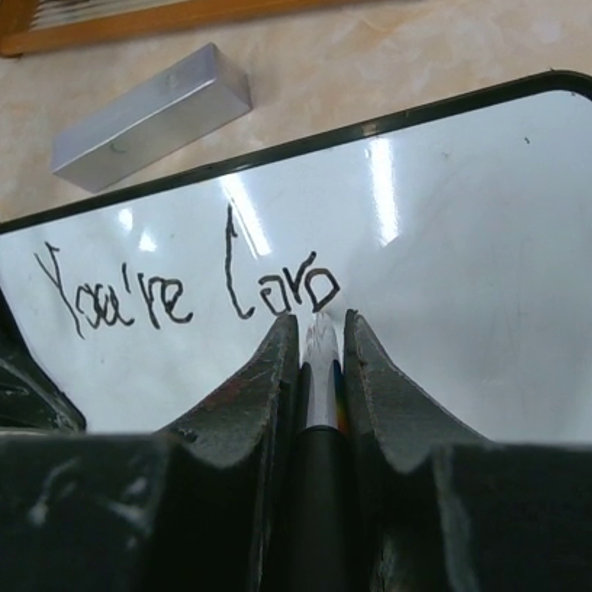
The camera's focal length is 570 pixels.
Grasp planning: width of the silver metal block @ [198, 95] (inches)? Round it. 2 in
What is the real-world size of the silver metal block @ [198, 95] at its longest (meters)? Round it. 0.17 m
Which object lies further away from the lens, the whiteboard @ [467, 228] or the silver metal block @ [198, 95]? the silver metal block
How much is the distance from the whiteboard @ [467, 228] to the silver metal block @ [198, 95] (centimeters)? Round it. 28 cm
